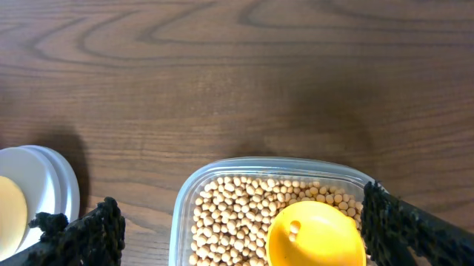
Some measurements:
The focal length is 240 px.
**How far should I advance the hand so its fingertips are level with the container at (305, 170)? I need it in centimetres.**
Still 7.8 centimetres.

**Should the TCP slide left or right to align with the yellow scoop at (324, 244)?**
Right, no doubt.

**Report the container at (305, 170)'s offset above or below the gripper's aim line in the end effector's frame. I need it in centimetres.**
Shift 2.8 centimetres down.

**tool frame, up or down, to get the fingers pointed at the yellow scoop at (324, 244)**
The gripper should go down.

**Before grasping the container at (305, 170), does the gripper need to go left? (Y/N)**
N

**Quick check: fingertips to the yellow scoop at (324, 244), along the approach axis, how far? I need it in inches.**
Looks like 2.1 inches.

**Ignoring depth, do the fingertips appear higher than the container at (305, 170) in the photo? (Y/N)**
N.

